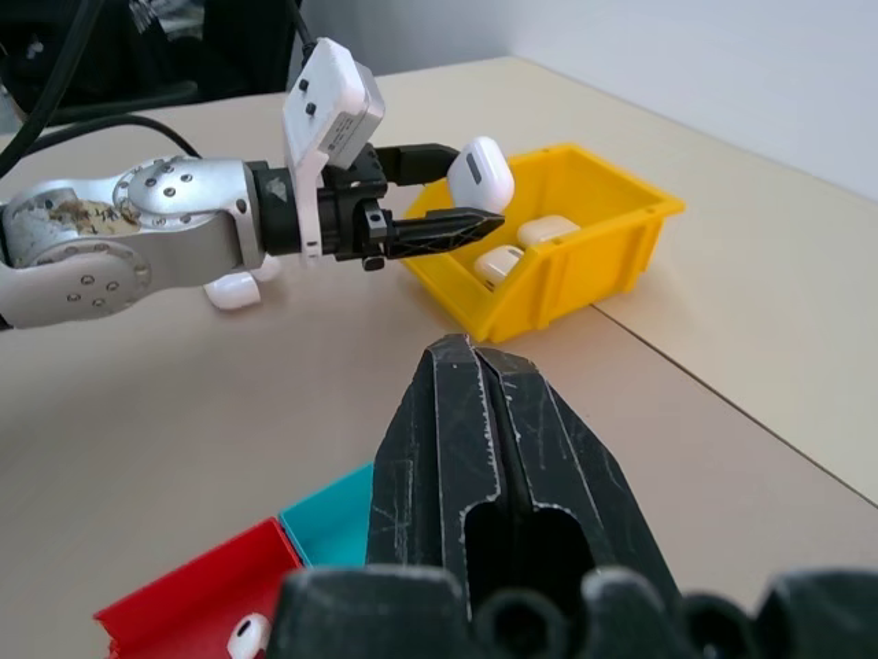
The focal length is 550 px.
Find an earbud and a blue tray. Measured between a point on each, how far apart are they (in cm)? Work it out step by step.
Earbud: at (480, 175), depth ≈ 31.4 cm
Blue tray: at (327, 525), depth ≈ 24.9 cm
Gap in the image plane ≈ 19.4 cm
Depth gap = 31.4 − 24.9 = 6.5 cm
Straight-line distance = √(gap in the image plane² + depth gap²) = √(19.4² + 6.5²) = 20.5 cm
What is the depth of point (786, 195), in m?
0.575
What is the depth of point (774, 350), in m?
0.380
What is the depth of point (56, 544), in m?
0.253
